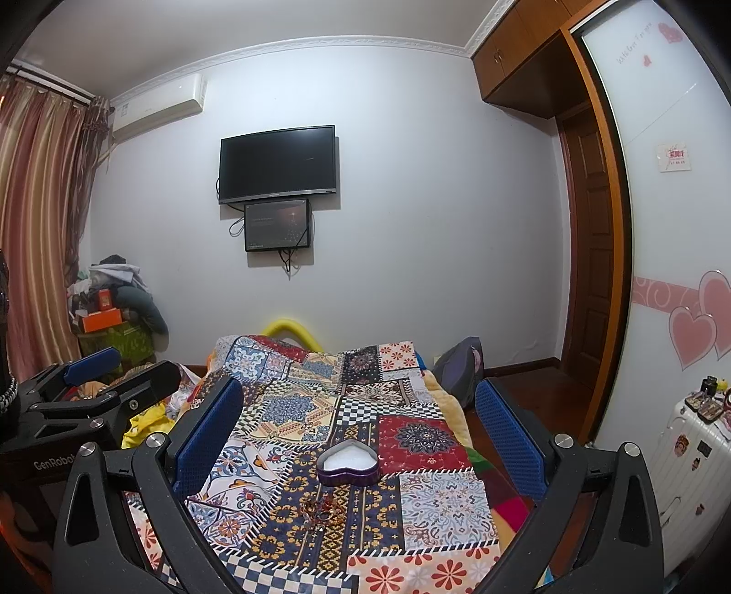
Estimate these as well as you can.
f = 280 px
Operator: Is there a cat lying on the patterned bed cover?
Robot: No, there is no cat on the bed cover.
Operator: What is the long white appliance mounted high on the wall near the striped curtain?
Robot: It is a wall-mounted air conditioner.
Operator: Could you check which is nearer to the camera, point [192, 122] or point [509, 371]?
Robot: point [192, 122]
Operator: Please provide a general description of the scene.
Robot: The photo shows a bedroom with a bed covered in a colourful patchwork-patterned spread, on which a heart-shaped container rests. Dark screens hang on the pale wall beyond the bed, with striped curtains to the left and a sliding panel decorated with pink hearts to the right. Black gripper arms with blue pads are visible in the foreground.
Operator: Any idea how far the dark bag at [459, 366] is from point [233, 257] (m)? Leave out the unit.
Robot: 1.54
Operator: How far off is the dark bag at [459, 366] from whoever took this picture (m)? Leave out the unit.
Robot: 1.57
